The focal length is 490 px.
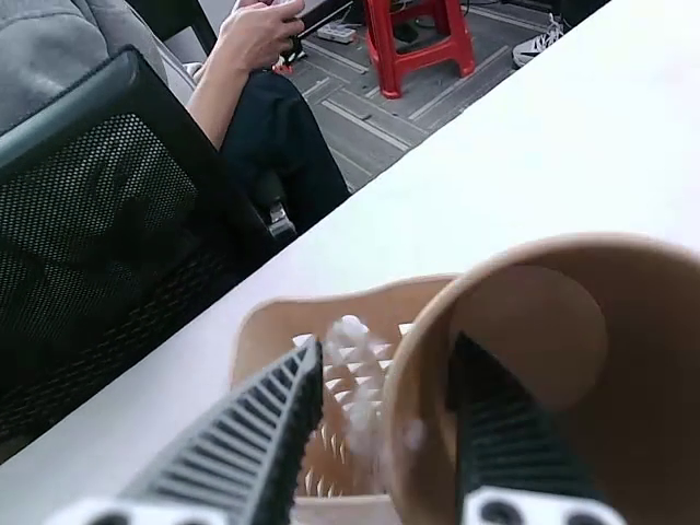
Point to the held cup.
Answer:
(569,329)

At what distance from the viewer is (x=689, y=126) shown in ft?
1.346

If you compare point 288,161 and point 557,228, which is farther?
point 288,161

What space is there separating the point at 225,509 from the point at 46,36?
0.516 m

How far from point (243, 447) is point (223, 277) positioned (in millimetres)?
504

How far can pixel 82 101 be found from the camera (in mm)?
330

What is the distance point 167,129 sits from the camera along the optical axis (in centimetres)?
39.8

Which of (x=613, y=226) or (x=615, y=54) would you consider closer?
(x=613, y=226)

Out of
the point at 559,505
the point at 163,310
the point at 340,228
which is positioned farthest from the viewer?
the point at 163,310

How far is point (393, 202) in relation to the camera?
447 mm

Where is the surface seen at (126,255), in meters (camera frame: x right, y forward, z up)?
(-0.223, 0.492, 0.008)

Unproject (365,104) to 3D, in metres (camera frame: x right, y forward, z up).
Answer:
(0.054, 1.773, 0.570)

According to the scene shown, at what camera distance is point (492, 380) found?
0.112m

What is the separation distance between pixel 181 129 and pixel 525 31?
1749 mm

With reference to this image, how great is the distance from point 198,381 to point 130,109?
0.679ft

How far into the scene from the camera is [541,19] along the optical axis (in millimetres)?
1810

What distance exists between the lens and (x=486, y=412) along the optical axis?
0.100 m

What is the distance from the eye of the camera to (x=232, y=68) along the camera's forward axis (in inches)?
24.80
